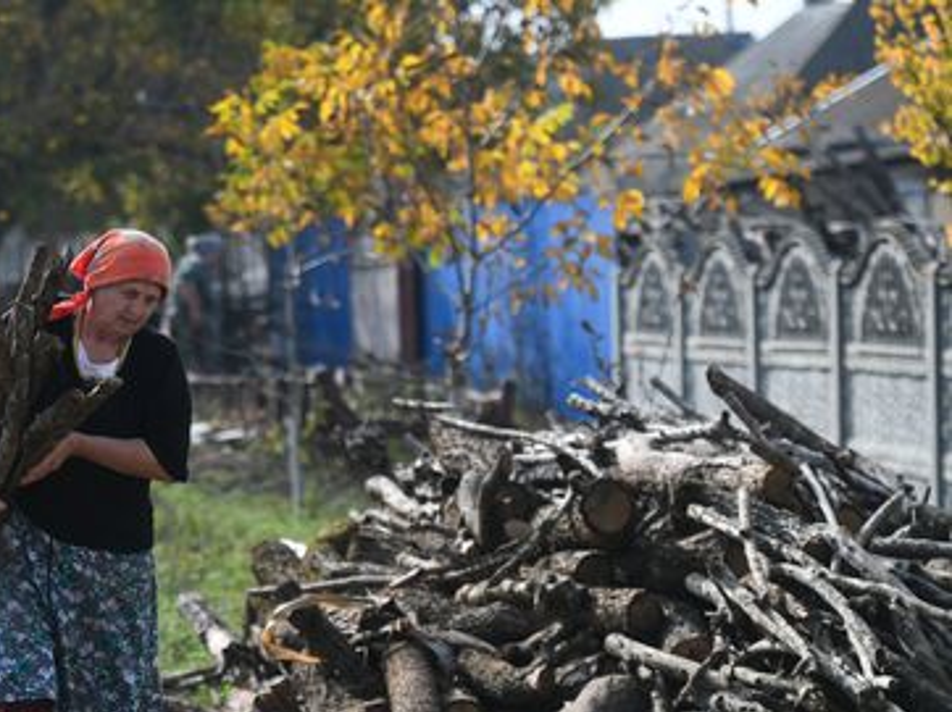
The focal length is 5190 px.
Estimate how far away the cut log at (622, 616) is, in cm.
1700.0
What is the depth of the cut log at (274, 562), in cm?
2190.6
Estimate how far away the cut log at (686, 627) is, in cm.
1668.7
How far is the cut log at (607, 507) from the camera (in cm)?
1737.5
